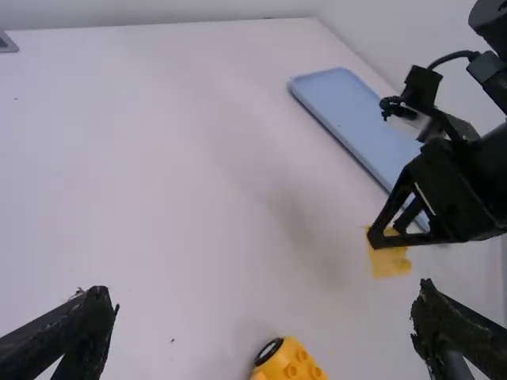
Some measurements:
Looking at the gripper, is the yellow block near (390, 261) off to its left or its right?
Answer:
In this image, the yellow block near (390, 261) sits on the gripper's right.
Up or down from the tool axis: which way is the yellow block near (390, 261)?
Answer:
For pointing at the yellow block near (390, 261), the required vertical shift in the gripper frame is down.
